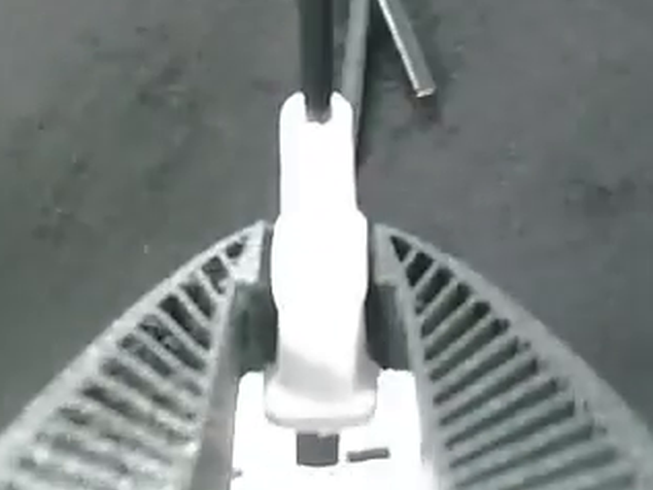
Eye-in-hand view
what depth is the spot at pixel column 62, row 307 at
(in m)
0.180 m or so.
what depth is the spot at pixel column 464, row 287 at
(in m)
0.116 m or so.
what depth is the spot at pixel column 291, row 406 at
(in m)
0.125 m or so.
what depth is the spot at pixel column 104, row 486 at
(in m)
0.090 m or so.
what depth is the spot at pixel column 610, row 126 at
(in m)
0.175 m or so.
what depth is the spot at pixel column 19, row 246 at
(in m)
0.187 m or so.
